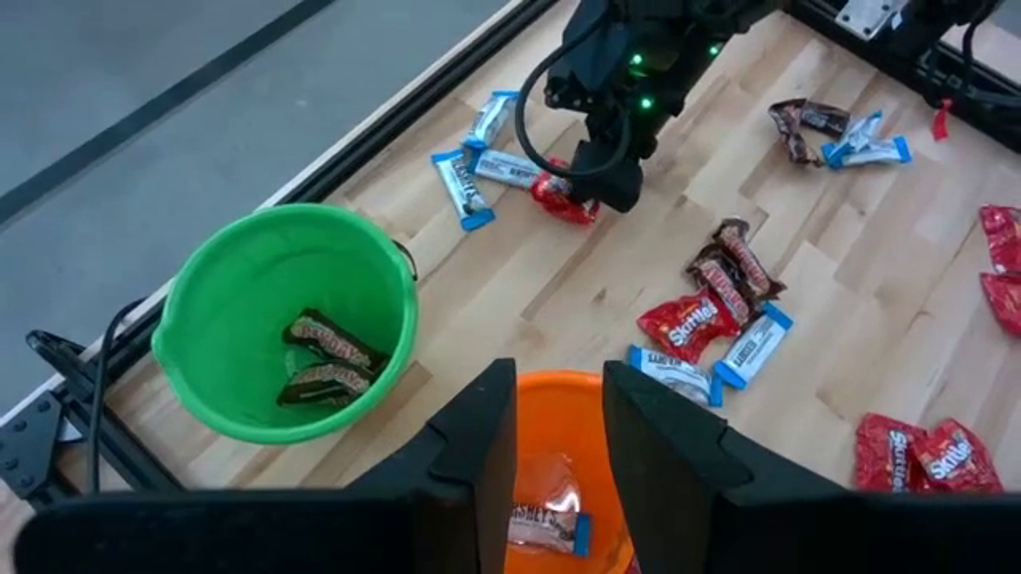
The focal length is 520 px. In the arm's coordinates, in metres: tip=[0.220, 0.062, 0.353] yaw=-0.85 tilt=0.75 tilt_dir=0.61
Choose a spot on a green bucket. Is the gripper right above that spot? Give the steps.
Green bucket: pixel (287, 319)
Spot straight below the gripper: (489, 476)
Error right in the image ~ -0.180 m
Error up in the image ~ 0.129 m
Image right, in the arm's axes = (cos(yaw), sin(yaw)) = (cos(-0.85), sin(-0.85)) = (0.660, -0.751)
Image up, in the arm's axes = (-sin(yaw), cos(yaw)) = (0.751, 0.660)
Move = error right * image right + error up * image up = -0.180 * (0.660, -0.751) + 0.129 * (0.751, 0.660) = (-0.022, 0.220) m
Target = tip + move = (0.220, 0.062) + (-0.022, 0.220) = (0.198, 0.282) m
Distance to move = sqrt((-0.022)**2 + 0.220**2) = 0.221 m
Lined up (within 0.02 m)? 0.221 >= 0.02, so no
